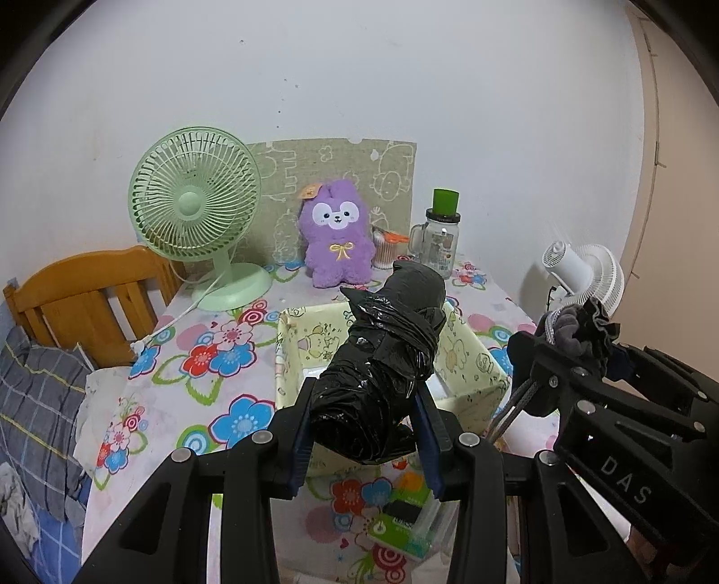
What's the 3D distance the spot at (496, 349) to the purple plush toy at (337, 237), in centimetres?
It's about 34.2 centimetres.

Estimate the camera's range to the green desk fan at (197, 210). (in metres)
Estimated at 0.319 metres.

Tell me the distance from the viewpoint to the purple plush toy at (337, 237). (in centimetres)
It's 50.4 centimetres away.

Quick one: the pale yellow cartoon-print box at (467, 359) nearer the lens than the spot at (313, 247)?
yes

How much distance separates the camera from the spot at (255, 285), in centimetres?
50.5 centimetres from the camera.

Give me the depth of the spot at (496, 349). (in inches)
Estimated at 15.4 inches.

